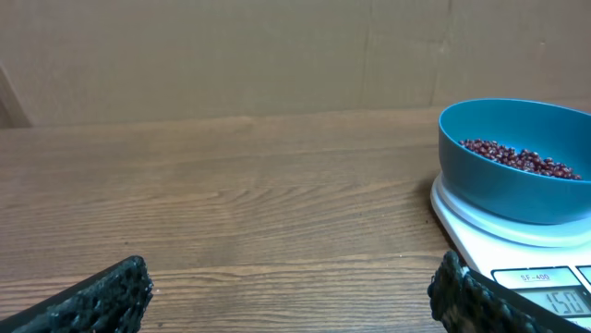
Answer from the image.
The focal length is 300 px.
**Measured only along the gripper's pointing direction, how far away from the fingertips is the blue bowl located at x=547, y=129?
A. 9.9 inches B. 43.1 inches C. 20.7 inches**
A

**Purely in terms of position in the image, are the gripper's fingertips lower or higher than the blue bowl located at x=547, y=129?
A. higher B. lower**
B

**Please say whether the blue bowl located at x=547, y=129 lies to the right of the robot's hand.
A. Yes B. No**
A

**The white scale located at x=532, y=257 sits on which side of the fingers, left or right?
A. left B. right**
B

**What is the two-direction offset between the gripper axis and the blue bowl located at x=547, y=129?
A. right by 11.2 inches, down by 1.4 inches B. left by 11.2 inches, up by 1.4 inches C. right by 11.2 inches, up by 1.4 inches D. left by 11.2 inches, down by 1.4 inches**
A

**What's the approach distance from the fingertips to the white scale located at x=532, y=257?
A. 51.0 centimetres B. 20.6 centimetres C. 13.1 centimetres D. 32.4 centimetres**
C

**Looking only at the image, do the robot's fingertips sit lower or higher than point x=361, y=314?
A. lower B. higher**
B

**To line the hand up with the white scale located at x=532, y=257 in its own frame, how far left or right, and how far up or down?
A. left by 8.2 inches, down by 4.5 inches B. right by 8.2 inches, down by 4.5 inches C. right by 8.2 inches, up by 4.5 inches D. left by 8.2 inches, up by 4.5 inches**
B

